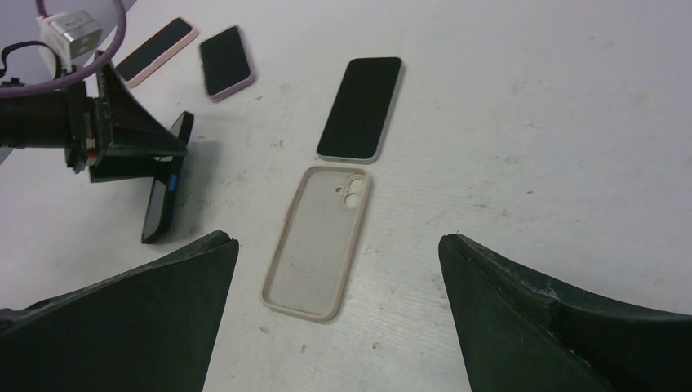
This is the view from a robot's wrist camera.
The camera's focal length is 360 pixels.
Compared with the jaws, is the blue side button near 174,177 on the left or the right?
Left
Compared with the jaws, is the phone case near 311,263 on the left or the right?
Left
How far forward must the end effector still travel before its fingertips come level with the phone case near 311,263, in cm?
8.3 cm
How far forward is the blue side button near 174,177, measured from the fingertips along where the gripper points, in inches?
6.9 in
